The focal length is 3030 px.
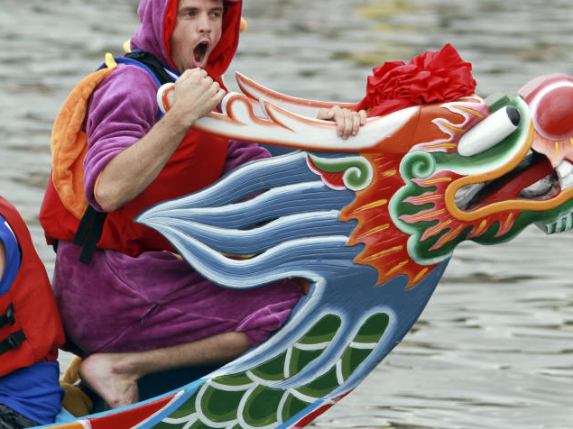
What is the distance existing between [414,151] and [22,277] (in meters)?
1.22

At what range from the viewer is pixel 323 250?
361 inches

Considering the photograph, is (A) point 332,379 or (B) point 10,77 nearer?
(A) point 332,379

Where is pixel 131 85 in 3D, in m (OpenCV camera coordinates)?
(-0.46, -0.38, 8.95)

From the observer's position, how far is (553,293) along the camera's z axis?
17.7 metres

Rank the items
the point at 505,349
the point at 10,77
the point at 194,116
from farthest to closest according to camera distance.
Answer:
the point at 10,77 → the point at 505,349 → the point at 194,116

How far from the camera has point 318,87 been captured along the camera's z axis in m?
28.9

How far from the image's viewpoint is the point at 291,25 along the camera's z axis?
122ft

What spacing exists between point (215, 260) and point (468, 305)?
8.23m

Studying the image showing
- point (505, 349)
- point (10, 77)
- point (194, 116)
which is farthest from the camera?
point (10, 77)

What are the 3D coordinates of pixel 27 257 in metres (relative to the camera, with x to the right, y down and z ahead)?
(-0.77, 0.13, 9.01)

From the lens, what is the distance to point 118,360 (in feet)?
30.8

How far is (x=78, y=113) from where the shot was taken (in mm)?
9155

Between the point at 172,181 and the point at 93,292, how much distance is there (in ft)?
1.42

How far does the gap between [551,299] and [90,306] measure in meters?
8.37

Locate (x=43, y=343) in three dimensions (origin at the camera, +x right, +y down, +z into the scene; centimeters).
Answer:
(-73, 39, 910)

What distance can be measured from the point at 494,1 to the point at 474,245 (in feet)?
71.1

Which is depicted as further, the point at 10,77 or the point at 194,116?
the point at 10,77

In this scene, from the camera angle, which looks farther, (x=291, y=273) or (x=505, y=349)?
(x=505, y=349)

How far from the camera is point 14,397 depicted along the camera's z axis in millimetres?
9026

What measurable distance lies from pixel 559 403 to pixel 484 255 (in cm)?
566

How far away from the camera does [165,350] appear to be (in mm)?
9367

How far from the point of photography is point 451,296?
17612 mm
